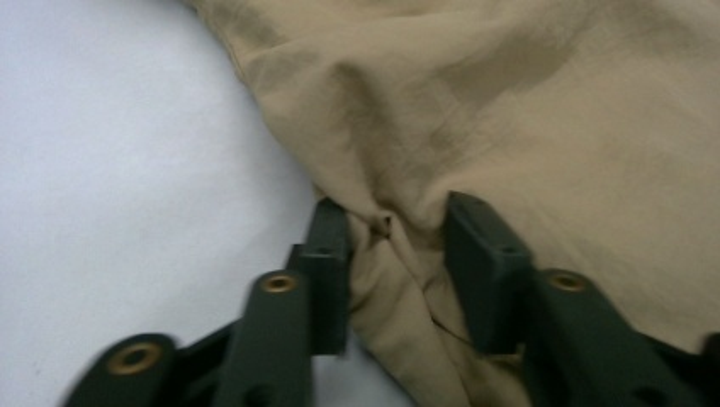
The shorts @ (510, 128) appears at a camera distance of 115 mm.
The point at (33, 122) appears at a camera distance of 135 mm.
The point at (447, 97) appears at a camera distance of 108 mm.
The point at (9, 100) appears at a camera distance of 141 mm.
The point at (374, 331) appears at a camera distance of 82 mm.
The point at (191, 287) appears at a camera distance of 107 mm.
